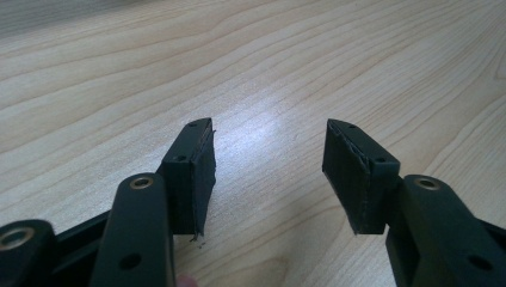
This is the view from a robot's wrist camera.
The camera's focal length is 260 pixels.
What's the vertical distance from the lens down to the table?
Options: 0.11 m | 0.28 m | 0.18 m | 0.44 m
0.11 m
